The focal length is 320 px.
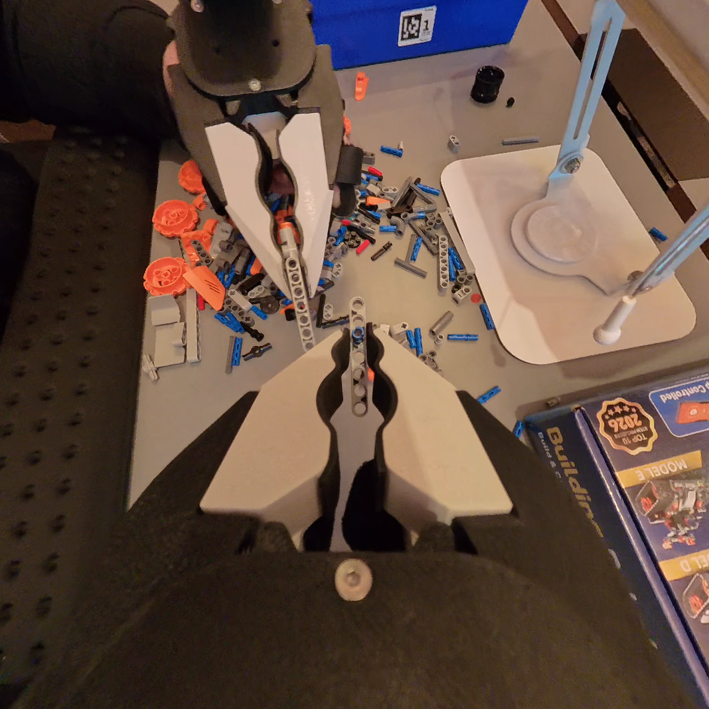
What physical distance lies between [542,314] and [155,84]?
381 mm

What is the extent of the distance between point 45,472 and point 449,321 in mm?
306

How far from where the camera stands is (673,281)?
27.2 centimetres

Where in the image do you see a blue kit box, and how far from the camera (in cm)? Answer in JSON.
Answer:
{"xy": [653, 515], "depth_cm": 15.8}

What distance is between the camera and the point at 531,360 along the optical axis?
9.81 inches

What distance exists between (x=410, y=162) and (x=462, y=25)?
198 millimetres

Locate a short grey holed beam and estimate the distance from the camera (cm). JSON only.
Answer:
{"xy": [358, 376], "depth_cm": 14.3}

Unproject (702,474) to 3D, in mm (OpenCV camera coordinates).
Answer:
(184, 64, 163)

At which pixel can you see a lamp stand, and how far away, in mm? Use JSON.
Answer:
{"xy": [573, 249], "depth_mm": 276}

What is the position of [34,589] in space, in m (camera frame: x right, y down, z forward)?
(-0.186, 0.138, 0.184)

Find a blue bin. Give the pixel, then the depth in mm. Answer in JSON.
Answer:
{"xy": [409, 25], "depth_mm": 363}

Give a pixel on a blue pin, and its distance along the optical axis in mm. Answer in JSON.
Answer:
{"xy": [358, 332], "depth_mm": 145}

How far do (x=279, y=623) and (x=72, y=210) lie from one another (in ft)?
1.247

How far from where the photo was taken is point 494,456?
7.4 centimetres

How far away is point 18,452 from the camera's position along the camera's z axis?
0.213 metres

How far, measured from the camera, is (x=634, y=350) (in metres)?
0.254

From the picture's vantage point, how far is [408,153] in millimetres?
338

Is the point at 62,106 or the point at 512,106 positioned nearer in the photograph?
the point at 62,106

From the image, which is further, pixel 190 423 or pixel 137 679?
pixel 190 423

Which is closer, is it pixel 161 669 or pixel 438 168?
pixel 161 669

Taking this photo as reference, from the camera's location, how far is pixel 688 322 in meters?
0.258

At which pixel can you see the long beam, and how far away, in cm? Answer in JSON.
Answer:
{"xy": [301, 310], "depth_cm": 18.4}

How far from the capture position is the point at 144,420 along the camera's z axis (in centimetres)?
24.0
